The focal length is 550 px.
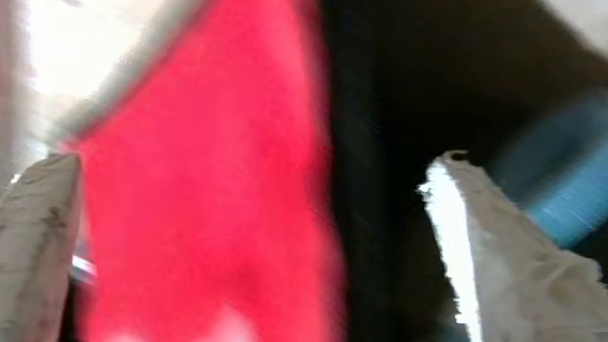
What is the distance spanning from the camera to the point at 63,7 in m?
0.273

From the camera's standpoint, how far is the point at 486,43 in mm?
202

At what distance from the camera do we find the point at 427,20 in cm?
20.2

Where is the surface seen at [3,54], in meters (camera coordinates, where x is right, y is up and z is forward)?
(-0.183, 0.072, 0.317)

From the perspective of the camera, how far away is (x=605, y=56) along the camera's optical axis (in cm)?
19.3

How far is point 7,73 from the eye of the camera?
1.089 ft

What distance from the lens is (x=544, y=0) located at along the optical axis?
18.7 cm

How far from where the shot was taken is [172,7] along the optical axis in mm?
244

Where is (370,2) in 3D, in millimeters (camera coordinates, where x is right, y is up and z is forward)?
(22, 58, 202)

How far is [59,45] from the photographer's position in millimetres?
298

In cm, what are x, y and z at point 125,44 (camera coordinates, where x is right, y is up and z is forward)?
(-9.2, 6.5, 27.8)

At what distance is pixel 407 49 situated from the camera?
212mm
